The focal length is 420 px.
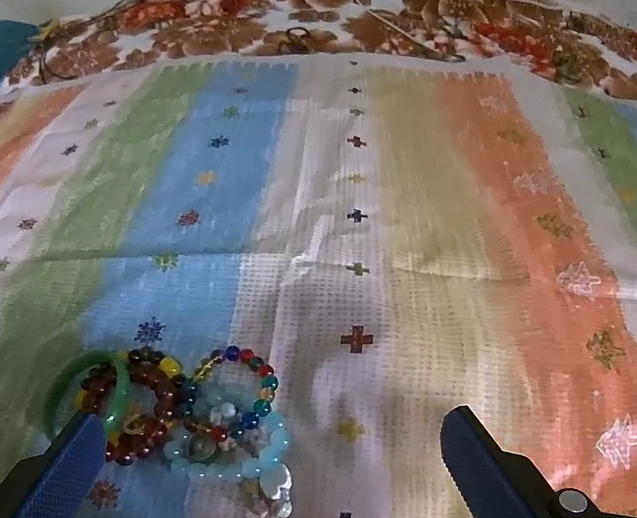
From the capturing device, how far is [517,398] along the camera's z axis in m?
0.235

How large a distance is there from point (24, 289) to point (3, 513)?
0.314m

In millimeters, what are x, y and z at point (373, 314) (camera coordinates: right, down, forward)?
(36, 36, 274)

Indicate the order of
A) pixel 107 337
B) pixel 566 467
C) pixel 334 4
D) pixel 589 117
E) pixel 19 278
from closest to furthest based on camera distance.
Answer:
1. pixel 566 467
2. pixel 107 337
3. pixel 19 278
4. pixel 589 117
5. pixel 334 4

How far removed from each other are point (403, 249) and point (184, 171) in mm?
226

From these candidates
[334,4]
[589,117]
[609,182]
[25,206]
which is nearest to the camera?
[25,206]

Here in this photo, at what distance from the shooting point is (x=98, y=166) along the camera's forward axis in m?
0.412

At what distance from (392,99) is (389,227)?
23.2 cm

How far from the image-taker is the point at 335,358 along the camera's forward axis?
10.01 inches

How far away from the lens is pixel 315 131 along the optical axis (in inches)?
17.03

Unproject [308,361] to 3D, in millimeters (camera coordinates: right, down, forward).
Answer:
(-6, 63, 255)

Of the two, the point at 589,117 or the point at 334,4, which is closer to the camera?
the point at 589,117

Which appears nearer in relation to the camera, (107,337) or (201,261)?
(107,337)

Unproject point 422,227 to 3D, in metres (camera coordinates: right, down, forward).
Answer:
(0.084, -0.026, 0.331)

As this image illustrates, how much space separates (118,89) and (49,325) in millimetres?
417

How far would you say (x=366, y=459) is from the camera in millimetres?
212

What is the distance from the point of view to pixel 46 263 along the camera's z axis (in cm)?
32.0

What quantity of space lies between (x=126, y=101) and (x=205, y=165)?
0.223 meters

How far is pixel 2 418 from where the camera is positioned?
21.8 centimetres

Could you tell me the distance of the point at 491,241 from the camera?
0.322m

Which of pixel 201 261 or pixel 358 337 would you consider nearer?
pixel 358 337

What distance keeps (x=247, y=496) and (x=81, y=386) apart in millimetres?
138

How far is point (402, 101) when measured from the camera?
48.6 centimetres
